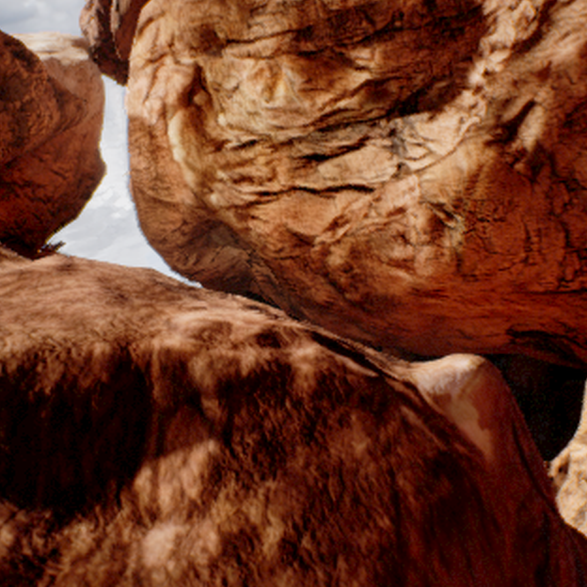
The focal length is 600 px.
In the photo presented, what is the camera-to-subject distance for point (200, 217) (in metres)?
27.0

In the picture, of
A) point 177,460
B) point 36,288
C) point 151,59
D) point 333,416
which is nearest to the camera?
point 177,460

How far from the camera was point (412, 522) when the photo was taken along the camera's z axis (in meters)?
5.57

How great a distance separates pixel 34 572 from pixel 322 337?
153 inches

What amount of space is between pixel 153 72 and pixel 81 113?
63.0 feet

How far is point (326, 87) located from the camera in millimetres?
23792

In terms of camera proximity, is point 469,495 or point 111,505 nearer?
point 111,505

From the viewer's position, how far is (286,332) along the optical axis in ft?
22.0

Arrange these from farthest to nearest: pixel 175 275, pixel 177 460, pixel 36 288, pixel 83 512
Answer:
pixel 175 275 > pixel 36 288 > pixel 177 460 > pixel 83 512

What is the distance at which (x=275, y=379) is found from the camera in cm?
602

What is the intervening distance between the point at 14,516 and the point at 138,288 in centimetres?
372

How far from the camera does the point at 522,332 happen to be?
2455 cm

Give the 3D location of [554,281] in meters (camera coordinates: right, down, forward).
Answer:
(8.92, -0.51, 22.50)

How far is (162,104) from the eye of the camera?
25.9m

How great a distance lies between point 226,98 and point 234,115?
2.86 ft

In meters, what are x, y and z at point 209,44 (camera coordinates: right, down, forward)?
(-3.63, -10.60, 24.73)

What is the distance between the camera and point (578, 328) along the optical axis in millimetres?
23389

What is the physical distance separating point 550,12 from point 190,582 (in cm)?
2234

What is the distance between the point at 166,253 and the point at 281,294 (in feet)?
19.5

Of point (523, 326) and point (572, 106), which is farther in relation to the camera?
point (523, 326)

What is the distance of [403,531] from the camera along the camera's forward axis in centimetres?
545

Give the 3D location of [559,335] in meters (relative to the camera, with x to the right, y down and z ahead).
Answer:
(9.67, 1.49, 24.05)

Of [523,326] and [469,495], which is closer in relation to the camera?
[469,495]
